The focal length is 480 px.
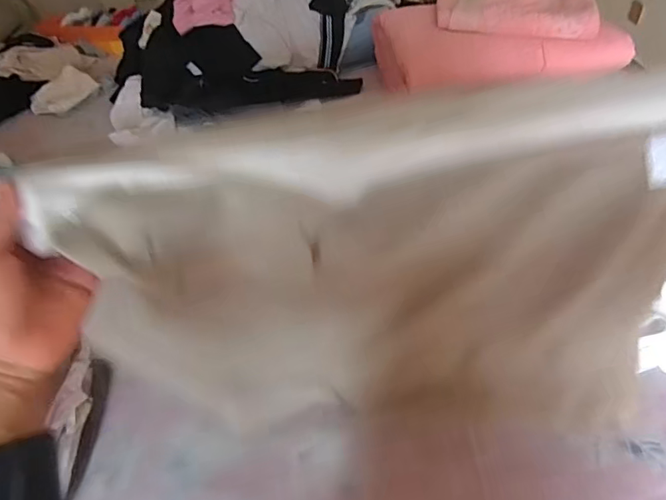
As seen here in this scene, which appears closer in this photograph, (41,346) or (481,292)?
(41,346)

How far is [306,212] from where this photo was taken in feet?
1.391

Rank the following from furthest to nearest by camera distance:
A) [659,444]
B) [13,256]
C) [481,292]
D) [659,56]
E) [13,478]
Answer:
1. [659,56]
2. [659,444]
3. [481,292]
4. [13,256]
5. [13,478]

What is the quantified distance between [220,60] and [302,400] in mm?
992

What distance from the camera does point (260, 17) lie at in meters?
1.356

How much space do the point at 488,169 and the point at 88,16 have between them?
1903 millimetres

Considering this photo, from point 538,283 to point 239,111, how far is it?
1.034 m

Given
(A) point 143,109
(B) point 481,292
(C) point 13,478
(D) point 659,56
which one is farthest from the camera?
(D) point 659,56

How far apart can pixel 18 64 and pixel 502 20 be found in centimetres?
143.2

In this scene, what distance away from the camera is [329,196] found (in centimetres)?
42.2

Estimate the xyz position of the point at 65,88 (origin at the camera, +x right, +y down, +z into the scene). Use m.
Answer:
(-0.803, -0.492, 1.473)

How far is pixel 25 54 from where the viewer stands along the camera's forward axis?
4.971 feet

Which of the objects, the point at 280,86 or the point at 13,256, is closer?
the point at 13,256

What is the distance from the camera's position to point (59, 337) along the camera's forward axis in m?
0.326

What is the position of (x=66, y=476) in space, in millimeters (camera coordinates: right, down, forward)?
(-360, 305, 699)

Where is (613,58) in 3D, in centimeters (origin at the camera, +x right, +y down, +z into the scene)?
(67.9, -46.3, 109.2)

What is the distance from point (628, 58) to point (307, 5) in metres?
0.891

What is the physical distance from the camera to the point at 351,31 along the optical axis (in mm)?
1412

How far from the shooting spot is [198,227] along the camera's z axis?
418mm

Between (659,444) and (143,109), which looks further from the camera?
(143,109)

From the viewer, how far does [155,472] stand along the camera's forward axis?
70.7 cm

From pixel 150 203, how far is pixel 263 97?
106.0 centimetres

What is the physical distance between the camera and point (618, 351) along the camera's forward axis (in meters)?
0.559
